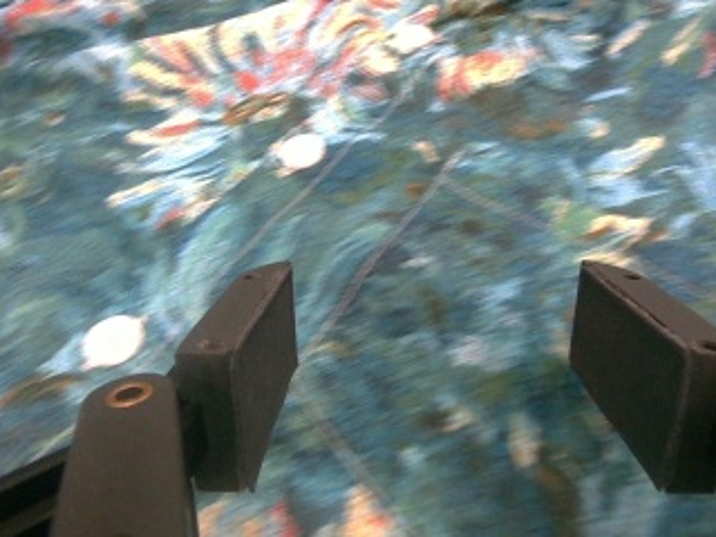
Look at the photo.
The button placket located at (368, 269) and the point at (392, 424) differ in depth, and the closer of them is the point at (392, 424).
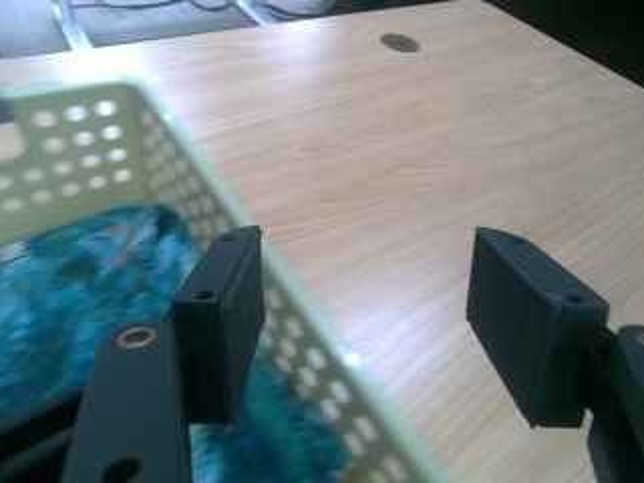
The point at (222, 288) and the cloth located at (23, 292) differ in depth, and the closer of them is the point at (222, 288).
